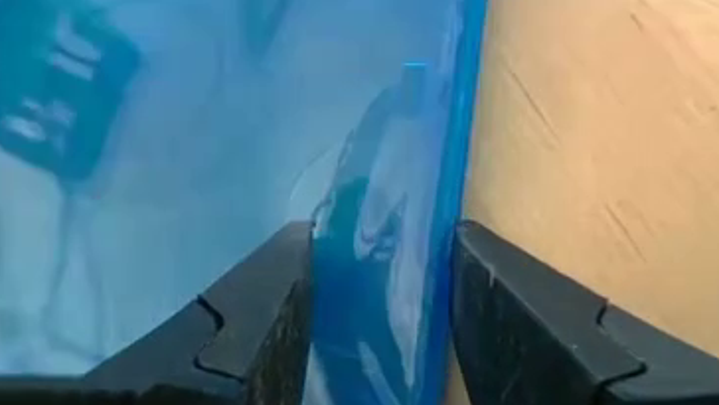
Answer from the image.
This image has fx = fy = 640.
The nearer to the camera, of the spot at 581,328 and the spot at 166,180, is the spot at 581,328.
Along the camera's viewing axis, the blue case at 370,263 is 11.9 cm out.
Looking through the camera, the spot at 87,168 is about 13.6 cm away.
The spot at 91,346 appears at a camera distance of 12.1 cm.
